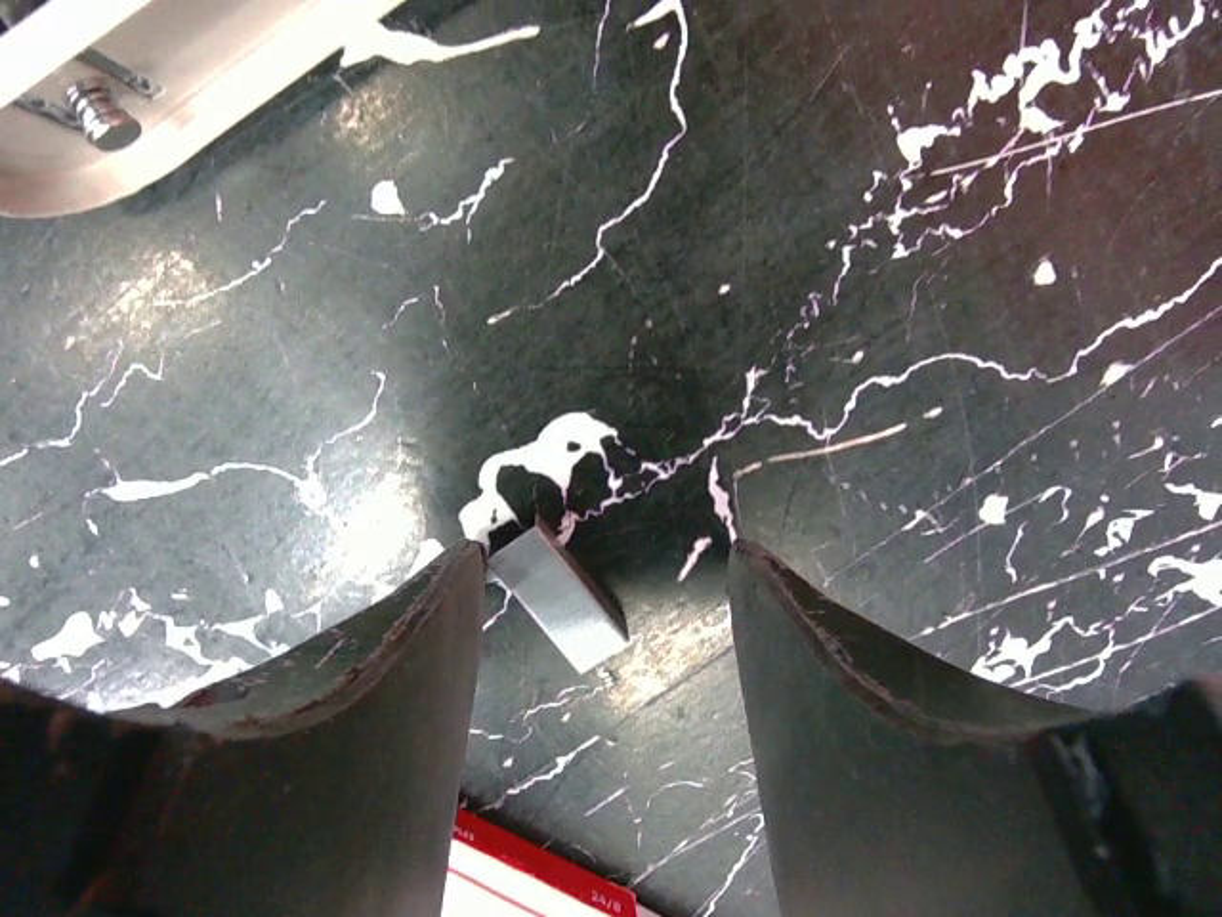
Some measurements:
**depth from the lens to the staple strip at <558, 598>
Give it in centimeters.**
15.1

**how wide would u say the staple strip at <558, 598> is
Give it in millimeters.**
14

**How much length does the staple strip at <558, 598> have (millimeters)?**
30

